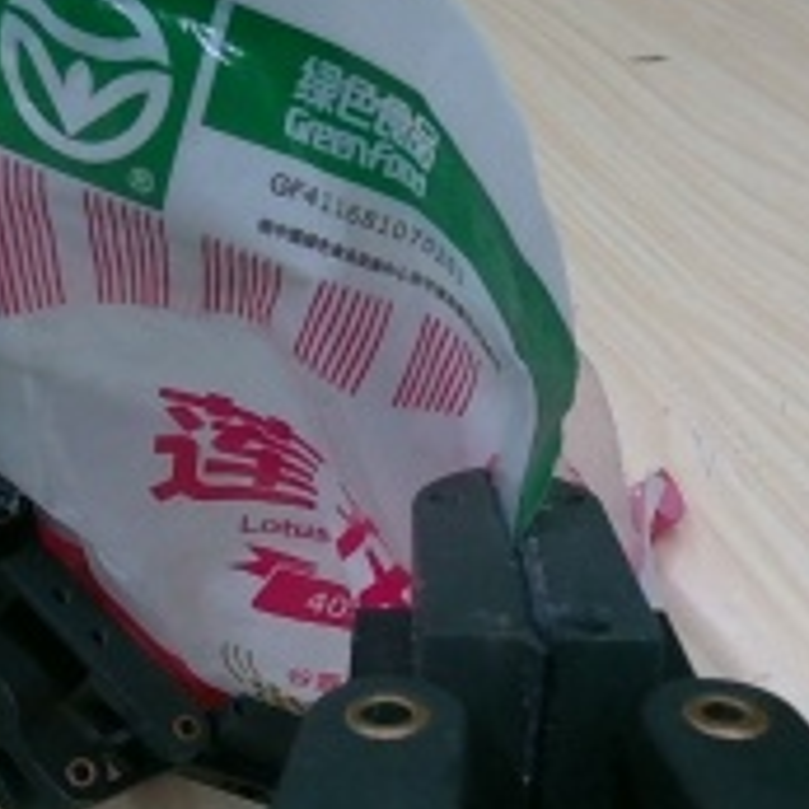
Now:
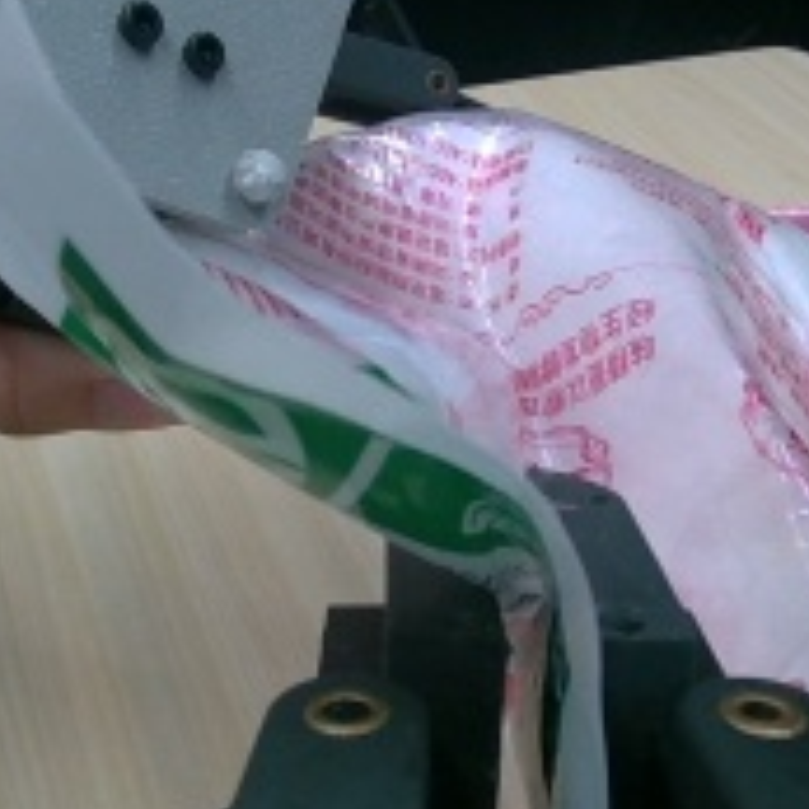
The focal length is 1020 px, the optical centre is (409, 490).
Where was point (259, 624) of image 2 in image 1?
hidden
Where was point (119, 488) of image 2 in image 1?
hidden
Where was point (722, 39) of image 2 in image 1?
out of view
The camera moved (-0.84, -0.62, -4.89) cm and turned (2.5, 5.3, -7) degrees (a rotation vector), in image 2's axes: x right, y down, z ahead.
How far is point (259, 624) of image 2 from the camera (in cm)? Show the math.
Same point in image 1: hidden, so can't triangulate
Depth by eye ≈ 30.3 cm
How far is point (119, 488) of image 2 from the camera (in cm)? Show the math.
Same point in image 1: hidden, so can't triangulate
Depth by eye ≈ 33.4 cm
